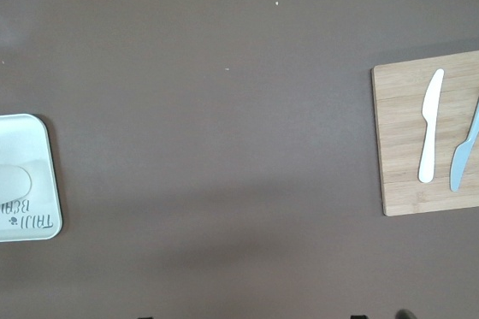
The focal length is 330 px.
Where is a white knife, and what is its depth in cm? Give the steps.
Location: (430, 104)
Edge pixels: (423, 182), (434, 72)
Apparent span = sqrt((434 - 423)^2 + (182 - 72)^2) = 111 px
Actual span: about 16.9 cm
Distance from the camera = focal length * actual span / apparent span = 330 * 16.9 / 111 = 50.2 cm
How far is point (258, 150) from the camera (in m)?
0.552
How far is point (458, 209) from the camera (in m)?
0.544
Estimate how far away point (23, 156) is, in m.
0.576
